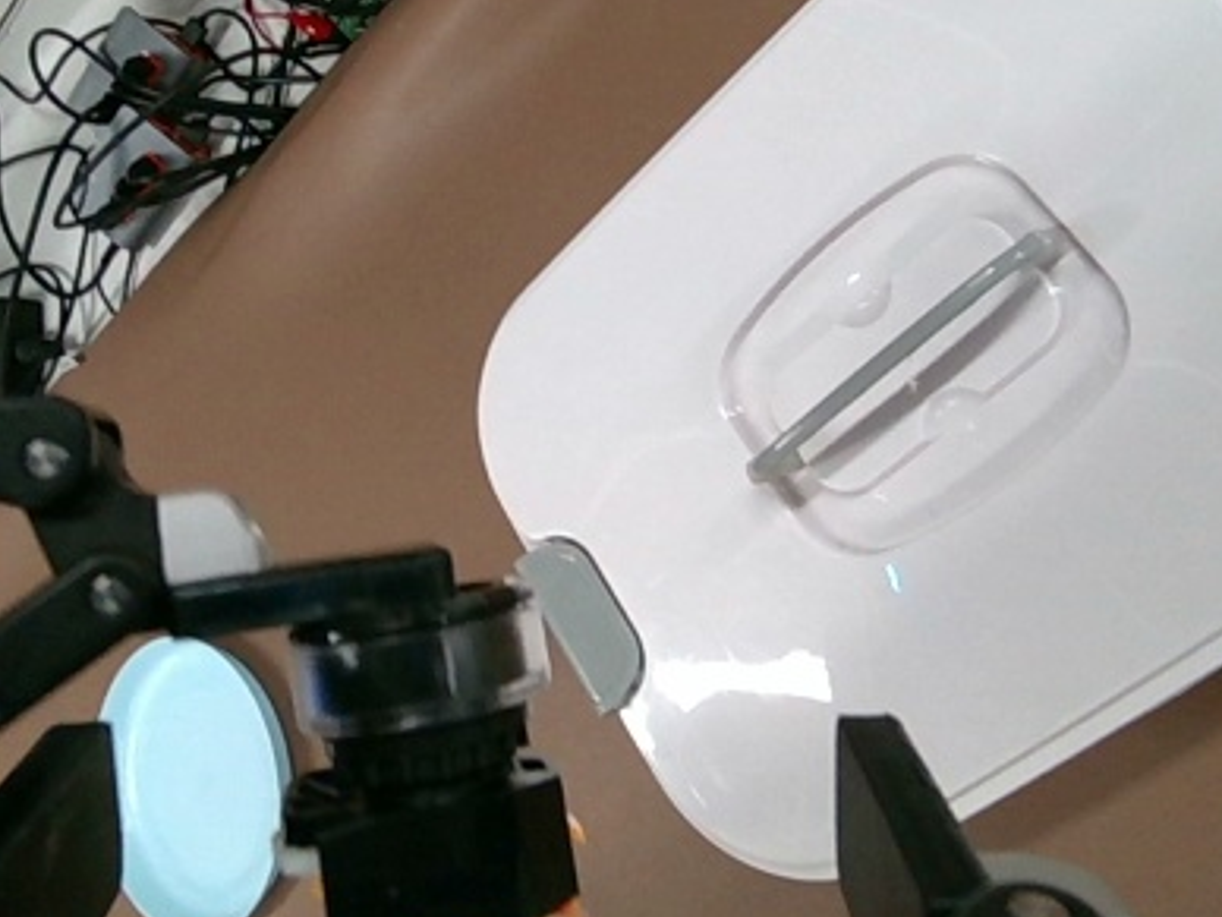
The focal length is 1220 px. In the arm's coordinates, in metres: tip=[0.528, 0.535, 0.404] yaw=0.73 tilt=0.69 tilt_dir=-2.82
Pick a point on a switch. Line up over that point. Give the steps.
Switch: at (448, 814)
Where the gripper would land: (477, 742)
Gap right in the image ≈ 0.014 m, after correcting for the viewing angle (in raw pixels, the point is left of the landing spot)
Gap up in the image ≈ -0.003 m
Image right, in the arm's axes = (cos(yaw), sin(yaw)) = (cos(0.73), sin(0.73)) = (0.745, 0.667)
Image up, in the arm's axes = (-sin(yaw), cos(yaw)) = (-0.667, 0.745)
Move = gap right * image right + gap up * image up = 0.014 * (0.745, 0.667) + (-0.003) * (-0.667, 0.745) = (0.012, 0.007) m
New position = tip + move = (0.528, 0.535) + (0.012, 0.007) = (0.540, 0.542) m
Distance to move = sqrt(0.012^2 + 0.007^2) = 0.014 m
Already lined up (within 0.02 m)? 0.014 < 0.02, so yes
